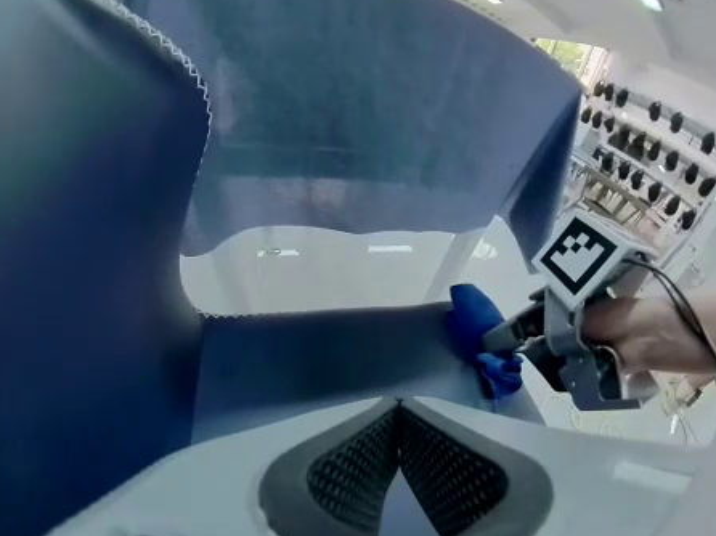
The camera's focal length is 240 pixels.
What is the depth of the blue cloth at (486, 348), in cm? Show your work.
Actual size ≈ 15.5 cm
Edge pixels: (457, 284), (508, 395)
Size in pixels = sqrt((508 - 457)^2 + (395 - 284)^2) = 122 px
Distance = focal length * actual size / size in pixels = 240 * 15.5 / 122 = 30.5 cm
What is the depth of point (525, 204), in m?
0.450
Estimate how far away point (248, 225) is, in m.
0.315
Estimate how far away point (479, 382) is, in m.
0.275
